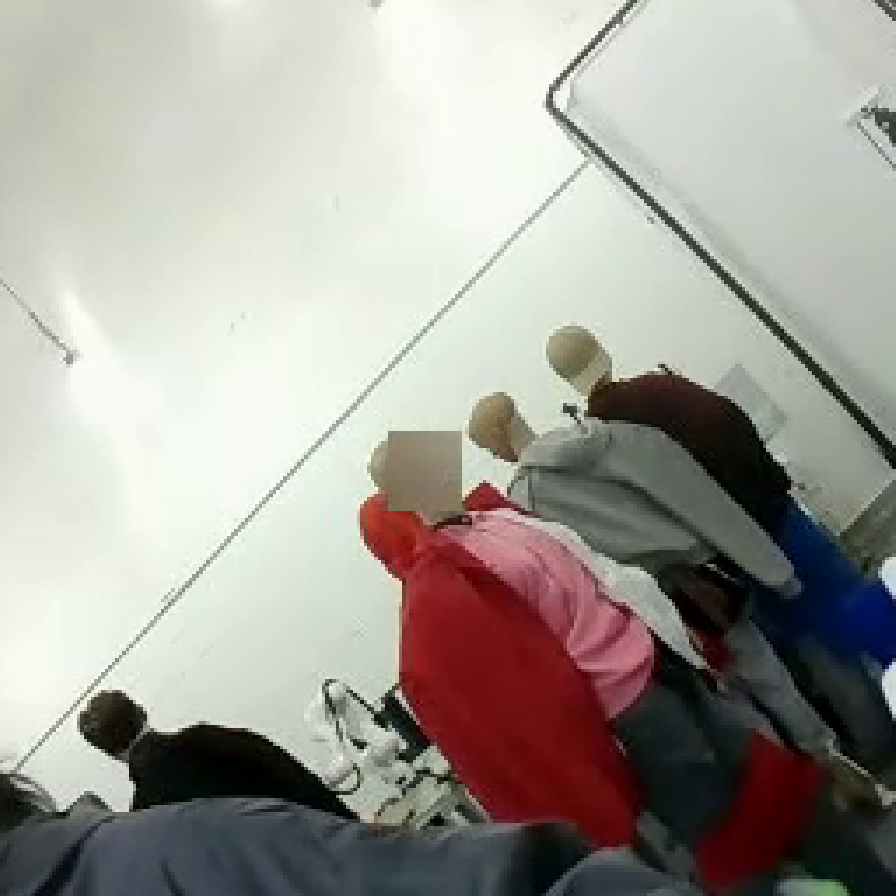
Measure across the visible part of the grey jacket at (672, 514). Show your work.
Real size ≈ 79.0 cm
Edges: (535, 438), (795, 583)
Size in the image = √((795 - 535)² + (583 - 438)²) = 298 px
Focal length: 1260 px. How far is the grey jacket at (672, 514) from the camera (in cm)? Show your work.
Distance = focal length × real size / size in the image = 1260 × 79.0 / 298 = 334.0 cm
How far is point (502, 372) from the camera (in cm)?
527.1
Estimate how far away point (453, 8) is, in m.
4.97
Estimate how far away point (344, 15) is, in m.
5.04
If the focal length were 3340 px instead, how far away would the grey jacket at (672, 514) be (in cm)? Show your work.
Distance = focal length × real size / size in the image = 3340 × 79.0 / 298 = 885.4 cm
